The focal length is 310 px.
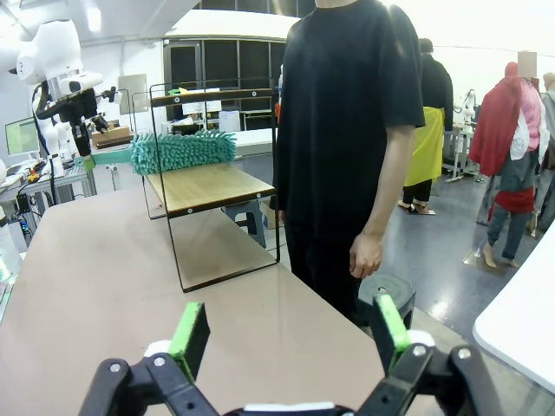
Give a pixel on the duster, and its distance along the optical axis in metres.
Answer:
(181, 152), 0.732 metres

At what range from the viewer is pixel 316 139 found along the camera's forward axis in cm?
69.7

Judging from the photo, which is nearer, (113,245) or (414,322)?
(113,245)

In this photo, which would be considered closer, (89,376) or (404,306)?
(89,376)

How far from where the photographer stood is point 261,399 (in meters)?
0.34

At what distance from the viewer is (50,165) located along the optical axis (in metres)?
1.93

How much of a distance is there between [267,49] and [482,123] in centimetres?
584.7

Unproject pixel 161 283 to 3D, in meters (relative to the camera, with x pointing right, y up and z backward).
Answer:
(-0.227, -0.131, -0.576)

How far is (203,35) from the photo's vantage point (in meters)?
5.53

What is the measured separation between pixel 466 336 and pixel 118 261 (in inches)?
65.44

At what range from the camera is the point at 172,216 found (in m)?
0.49

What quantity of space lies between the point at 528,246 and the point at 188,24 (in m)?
6.62

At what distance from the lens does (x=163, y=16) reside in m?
4.10

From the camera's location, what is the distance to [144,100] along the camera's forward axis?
18.314ft

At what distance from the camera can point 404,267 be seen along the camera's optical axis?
208.8cm

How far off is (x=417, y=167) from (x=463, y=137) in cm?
209.2

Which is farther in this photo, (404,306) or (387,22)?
(404,306)

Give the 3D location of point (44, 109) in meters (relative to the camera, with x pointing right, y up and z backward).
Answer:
(-0.481, 0.223, -0.489)
